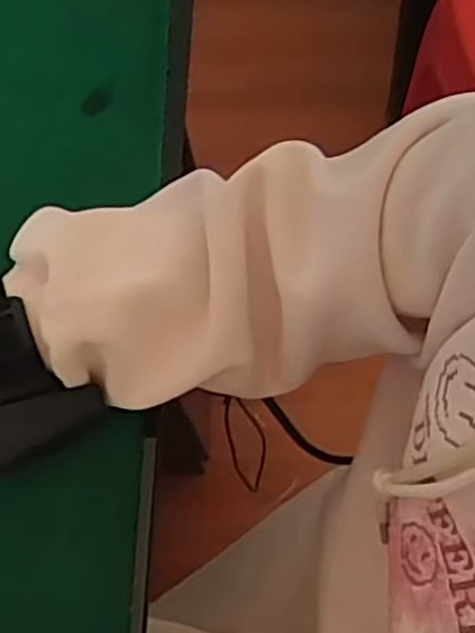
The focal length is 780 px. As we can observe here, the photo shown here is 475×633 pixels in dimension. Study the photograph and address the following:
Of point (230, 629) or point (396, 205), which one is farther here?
point (230, 629)

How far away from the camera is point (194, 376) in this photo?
0.425 m

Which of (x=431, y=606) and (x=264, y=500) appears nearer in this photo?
(x=431, y=606)

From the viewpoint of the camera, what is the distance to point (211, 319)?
16.49 inches

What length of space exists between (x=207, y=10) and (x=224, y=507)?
0.991 m

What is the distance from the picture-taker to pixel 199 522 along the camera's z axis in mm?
1082

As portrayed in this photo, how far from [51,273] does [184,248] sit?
0.233 ft

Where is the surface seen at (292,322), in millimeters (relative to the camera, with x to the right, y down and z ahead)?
(29, 3, 407)

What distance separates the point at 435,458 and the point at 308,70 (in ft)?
4.504

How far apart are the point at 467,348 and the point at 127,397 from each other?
18.5 cm

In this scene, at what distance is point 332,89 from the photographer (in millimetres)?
1614

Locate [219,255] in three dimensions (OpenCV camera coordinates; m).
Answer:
(-0.010, -0.033, 0.414)

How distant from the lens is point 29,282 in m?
0.417

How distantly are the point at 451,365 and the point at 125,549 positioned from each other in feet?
0.917

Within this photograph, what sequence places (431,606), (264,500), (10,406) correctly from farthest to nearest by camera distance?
(264,500), (10,406), (431,606)

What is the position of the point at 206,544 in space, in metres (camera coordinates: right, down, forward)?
(-0.041, 0.298, 1.059)

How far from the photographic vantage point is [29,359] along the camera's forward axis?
0.417 metres

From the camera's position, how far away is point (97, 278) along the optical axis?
16.00 inches

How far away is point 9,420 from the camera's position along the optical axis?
0.410 m

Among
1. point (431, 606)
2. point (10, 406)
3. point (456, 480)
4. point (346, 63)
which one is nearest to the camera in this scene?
point (456, 480)

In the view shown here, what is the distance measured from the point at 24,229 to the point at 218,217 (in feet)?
0.350

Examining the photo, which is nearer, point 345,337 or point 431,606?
point 431,606

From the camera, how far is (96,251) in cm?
41.6
